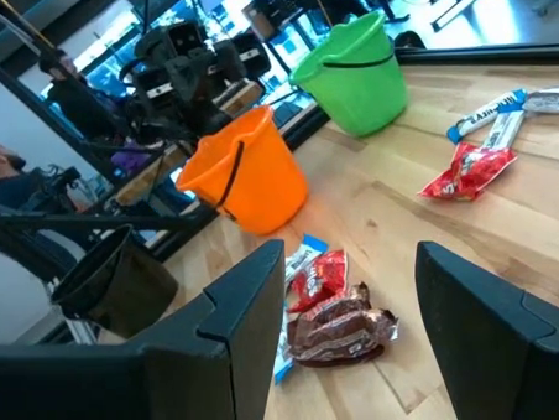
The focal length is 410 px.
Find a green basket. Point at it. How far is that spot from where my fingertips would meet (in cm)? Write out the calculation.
Where the fingertips would meet: at (361, 264), depth ≈ 10.9 cm
Green basket: at (346, 73), depth ≈ 52.7 cm
Ahead = object depth − fingertip depth = 52.7 − 10.9 = 41.8 cm
Right of the fingertips ≈ 2.1 cm
Down from the fingertips ≈ -17.7 cm
Distance = √(ahead² + right² + down²) = √(41.8² + 2.1² + (-17.7)²) = 45.4 cm
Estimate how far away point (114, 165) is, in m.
1.87
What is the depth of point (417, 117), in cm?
56.6
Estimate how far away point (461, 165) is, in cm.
39.5
